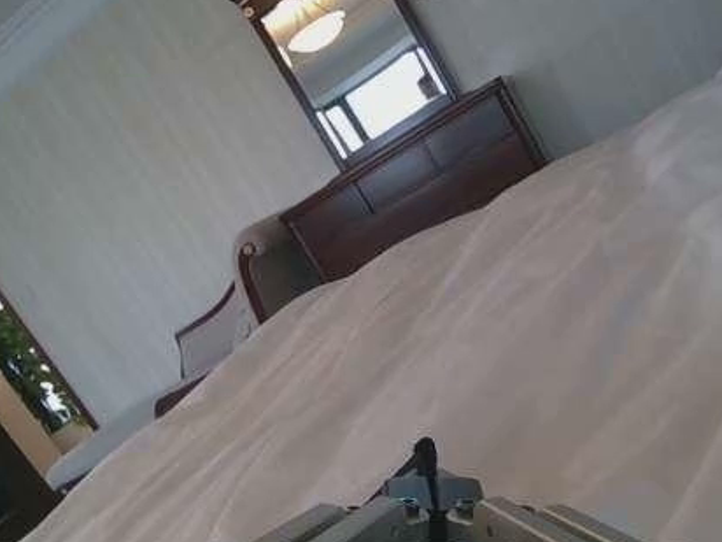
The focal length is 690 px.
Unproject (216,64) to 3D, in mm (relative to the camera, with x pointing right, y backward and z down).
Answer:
(-710, -3530, -1016)

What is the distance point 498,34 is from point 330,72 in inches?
31.71

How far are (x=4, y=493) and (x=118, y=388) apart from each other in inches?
45.87

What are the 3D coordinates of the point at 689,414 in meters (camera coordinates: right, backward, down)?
(0.150, -0.300, 0.065)

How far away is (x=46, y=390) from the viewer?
202.64 inches

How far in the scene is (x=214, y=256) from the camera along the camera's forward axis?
3817mm

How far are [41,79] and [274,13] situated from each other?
1.37 m

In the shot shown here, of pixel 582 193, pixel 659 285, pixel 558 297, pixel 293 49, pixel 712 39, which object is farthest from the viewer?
pixel 293 49

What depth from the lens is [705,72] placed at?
9.613 feet

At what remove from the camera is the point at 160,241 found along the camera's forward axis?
3877 mm

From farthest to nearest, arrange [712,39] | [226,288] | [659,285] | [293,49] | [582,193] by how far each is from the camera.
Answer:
[226,288], [293,49], [712,39], [582,193], [659,285]

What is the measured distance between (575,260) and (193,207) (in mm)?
3374

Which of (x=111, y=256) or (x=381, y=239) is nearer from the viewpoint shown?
(x=381, y=239)

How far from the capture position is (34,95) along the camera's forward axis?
383.9 cm

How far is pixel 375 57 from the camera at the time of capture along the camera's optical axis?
3.31 meters

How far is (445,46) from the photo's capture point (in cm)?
322.0

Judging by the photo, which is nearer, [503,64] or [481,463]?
[481,463]

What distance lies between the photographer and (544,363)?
43.5 centimetres

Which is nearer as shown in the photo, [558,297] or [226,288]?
[558,297]

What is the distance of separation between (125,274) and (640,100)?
2852 mm

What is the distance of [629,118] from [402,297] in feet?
8.36

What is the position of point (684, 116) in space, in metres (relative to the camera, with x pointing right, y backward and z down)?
(0.416, -0.880, -0.198)

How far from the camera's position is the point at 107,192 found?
12.733ft
